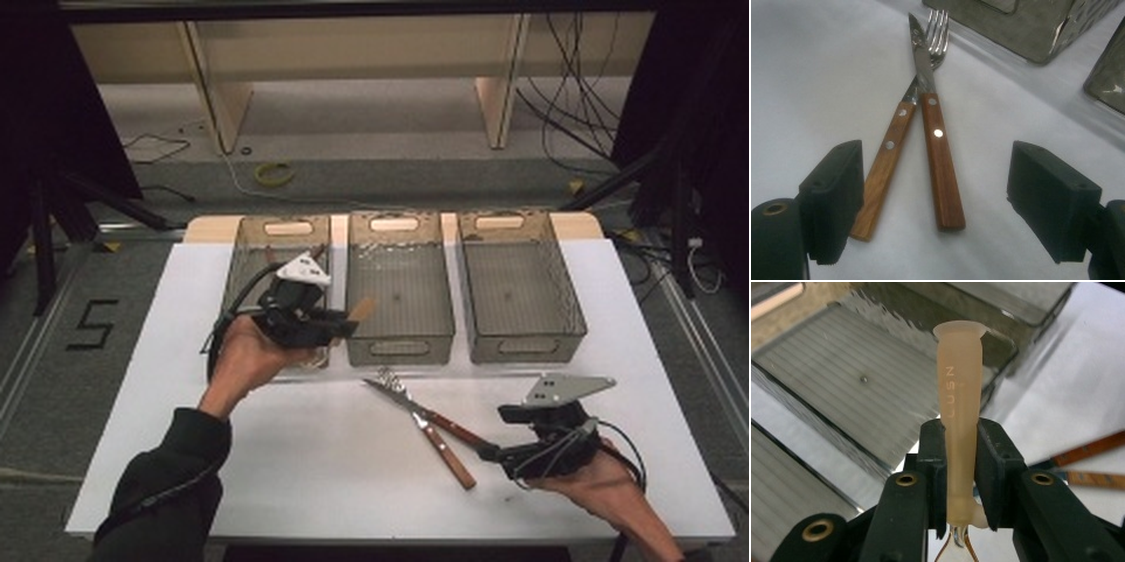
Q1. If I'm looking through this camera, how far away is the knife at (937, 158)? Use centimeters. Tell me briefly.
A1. Around 16.1 centimeters.

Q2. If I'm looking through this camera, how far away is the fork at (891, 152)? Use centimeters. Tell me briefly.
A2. Around 16.5 centimeters.

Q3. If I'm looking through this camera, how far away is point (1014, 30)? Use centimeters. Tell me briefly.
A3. Around 20.1 centimeters.

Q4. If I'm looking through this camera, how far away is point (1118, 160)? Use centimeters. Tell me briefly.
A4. Around 16.7 centimeters.

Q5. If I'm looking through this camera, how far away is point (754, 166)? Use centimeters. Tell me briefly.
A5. Around 17.7 centimeters.

